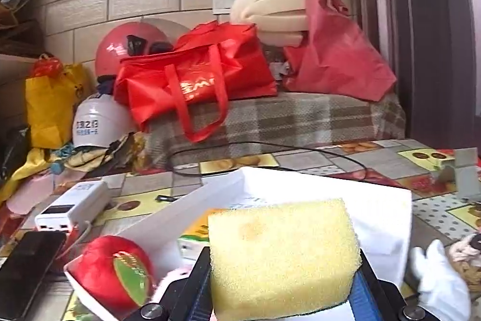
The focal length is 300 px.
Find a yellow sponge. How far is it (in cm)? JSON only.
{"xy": [280, 260], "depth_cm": 10.5}
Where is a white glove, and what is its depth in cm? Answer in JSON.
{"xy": [444, 297], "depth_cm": 17.9}
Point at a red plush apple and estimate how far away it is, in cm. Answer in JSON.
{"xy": [114, 268], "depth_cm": 18.9}
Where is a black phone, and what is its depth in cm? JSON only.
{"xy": [41, 251], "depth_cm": 25.5}
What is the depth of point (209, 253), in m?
0.109
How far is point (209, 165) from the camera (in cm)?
59.7
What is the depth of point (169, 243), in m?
0.310
